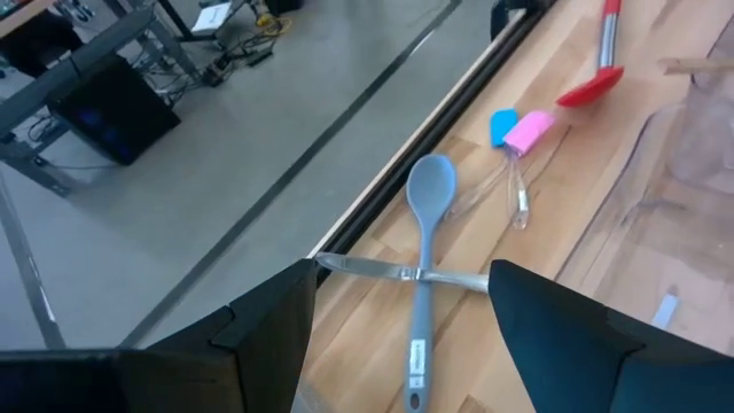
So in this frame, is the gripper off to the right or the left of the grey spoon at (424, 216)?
left
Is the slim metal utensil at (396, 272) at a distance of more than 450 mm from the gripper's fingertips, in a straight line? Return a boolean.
false
